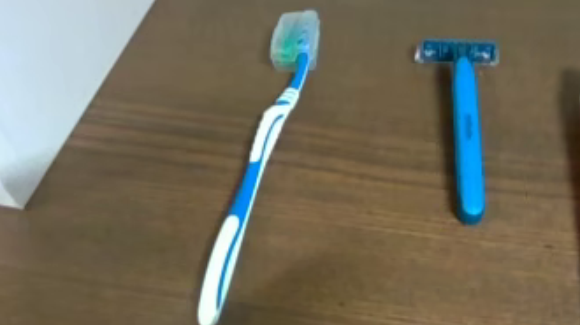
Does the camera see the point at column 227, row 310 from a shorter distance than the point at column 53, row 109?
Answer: yes
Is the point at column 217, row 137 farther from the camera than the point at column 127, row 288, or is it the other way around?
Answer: the point at column 217, row 137
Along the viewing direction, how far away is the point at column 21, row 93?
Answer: 25.3 centimeters
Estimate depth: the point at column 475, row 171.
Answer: 25.4 centimeters
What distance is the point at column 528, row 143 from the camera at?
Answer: 27.4 centimeters
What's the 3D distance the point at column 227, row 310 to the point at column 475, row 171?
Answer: 12.4 centimeters
